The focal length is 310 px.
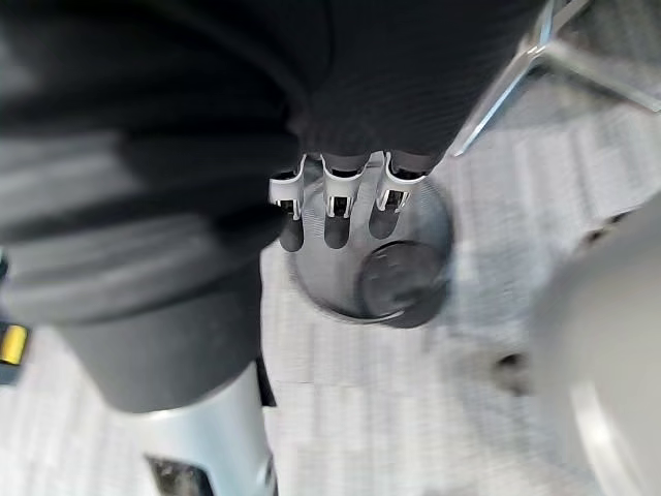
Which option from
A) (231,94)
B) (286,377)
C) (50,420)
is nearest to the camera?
(231,94)

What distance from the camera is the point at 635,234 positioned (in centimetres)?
15.1

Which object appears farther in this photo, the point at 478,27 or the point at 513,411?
the point at 513,411

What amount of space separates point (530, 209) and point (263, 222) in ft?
1.97

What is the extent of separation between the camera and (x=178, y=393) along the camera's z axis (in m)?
0.05

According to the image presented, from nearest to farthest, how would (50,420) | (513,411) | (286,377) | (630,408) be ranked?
(630,408)
(513,411)
(286,377)
(50,420)

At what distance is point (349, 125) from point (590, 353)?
17.6cm

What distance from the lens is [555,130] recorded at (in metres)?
0.54

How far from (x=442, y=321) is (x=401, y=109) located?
531 millimetres

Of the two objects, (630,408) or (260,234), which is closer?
(260,234)

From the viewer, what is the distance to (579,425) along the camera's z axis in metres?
0.16

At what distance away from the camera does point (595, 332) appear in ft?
0.52

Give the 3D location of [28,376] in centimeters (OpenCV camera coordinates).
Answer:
(-93.4, 36.9, 98.9)

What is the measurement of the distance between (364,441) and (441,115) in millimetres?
587

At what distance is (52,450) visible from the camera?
0.88m

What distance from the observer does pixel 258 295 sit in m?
0.07

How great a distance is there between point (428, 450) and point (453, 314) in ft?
0.73

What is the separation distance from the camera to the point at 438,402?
51.3cm

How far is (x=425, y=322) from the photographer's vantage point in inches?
21.57

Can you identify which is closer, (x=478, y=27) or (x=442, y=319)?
(x=478, y=27)

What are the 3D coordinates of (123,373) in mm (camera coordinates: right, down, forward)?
(-32, 18, 51)

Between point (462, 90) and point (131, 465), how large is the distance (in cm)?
99.2

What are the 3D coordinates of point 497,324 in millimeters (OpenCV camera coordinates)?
(288, 104, 508)
